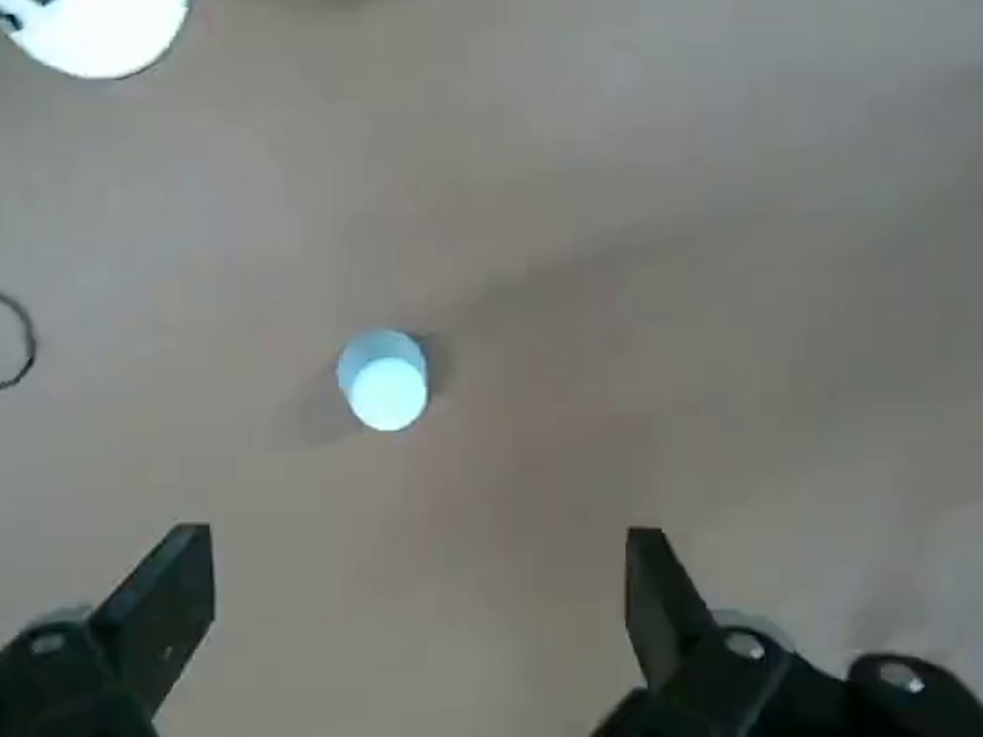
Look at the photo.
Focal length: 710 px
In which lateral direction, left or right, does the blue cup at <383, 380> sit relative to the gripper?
My answer: left.

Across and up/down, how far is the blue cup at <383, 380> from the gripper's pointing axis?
Go 2.2 inches to the left and 2.0 inches down.

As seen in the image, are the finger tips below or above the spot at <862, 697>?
In the image, the finger tips are above the spot at <862, 697>.

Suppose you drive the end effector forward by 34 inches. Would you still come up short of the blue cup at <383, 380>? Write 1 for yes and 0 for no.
0

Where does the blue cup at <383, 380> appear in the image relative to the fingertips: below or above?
In the image, the blue cup at <383, 380> is above the fingertips.

